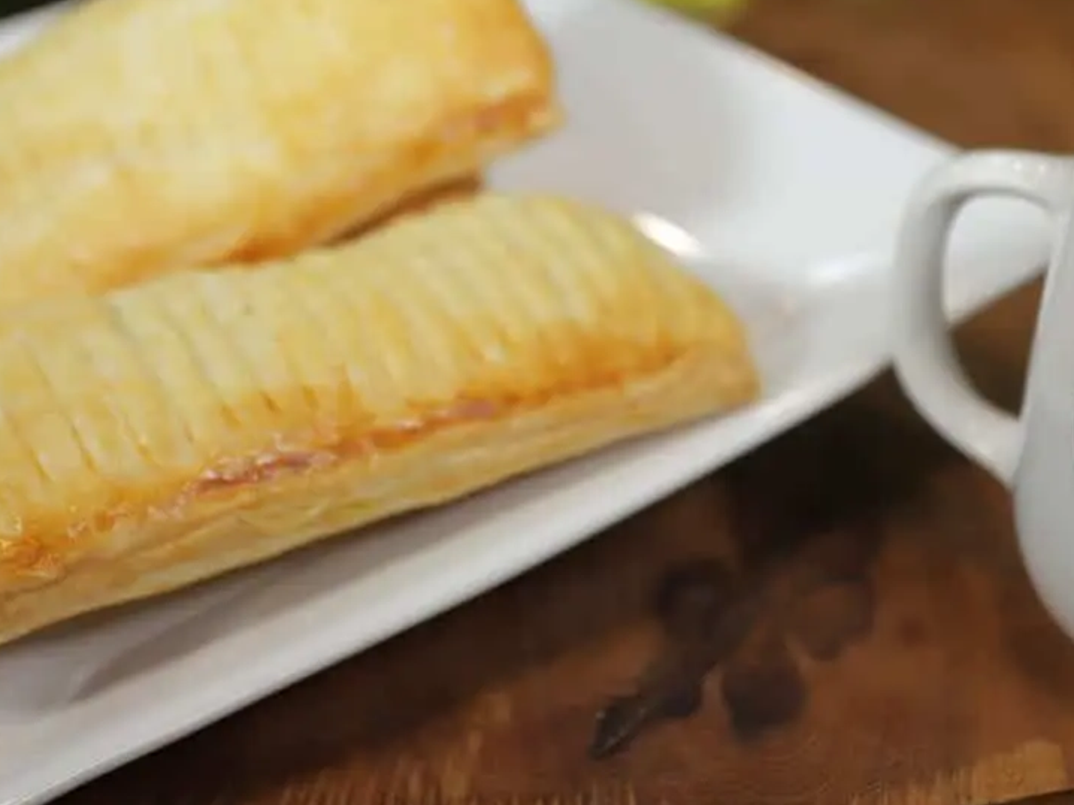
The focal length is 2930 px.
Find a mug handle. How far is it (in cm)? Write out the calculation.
Pixel: (926, 299)
Opposite edges: (946, 436), (976, 153)
Apparent span = sqrt((976 - 946)**2 + (436 - 153)**2) = 285 px
True span ~ 4.5 cm
Depth = focal length * true span / apparent span = 2930 * 4.5 / 285 = 46.3 cm
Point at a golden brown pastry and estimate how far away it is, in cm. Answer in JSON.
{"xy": [241, 415], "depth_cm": 44.7}
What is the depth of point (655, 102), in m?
0.590
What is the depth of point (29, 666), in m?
0.442
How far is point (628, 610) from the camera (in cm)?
46.9
